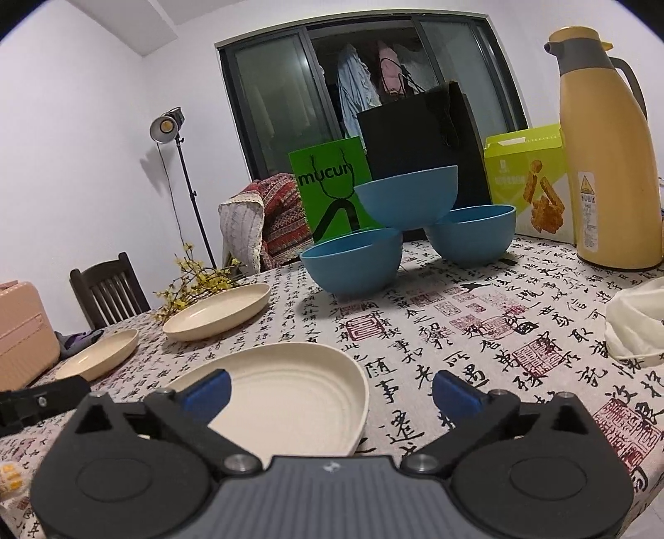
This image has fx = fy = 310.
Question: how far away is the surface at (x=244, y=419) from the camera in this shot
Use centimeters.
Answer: approx. 22.1 cm

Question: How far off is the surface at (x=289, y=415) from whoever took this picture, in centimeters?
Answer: approx. 21.4 cm

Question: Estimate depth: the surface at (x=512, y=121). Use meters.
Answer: approx. 2.037 m

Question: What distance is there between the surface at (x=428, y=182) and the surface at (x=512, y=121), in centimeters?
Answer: approx. 264.3 cm

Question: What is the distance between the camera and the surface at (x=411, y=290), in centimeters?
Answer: approx. 39.3 cm

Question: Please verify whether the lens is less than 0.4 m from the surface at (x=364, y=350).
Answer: yes

